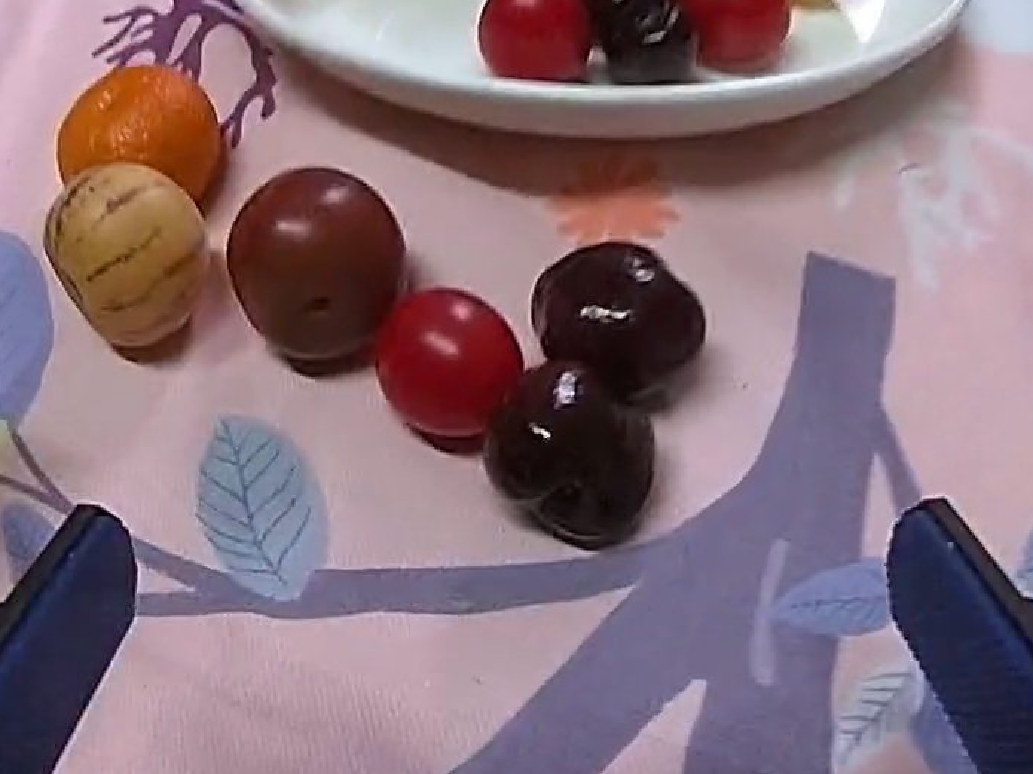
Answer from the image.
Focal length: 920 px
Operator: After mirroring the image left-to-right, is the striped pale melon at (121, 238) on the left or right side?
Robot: Right.
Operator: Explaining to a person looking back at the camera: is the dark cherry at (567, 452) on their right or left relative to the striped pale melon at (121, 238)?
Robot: Left.
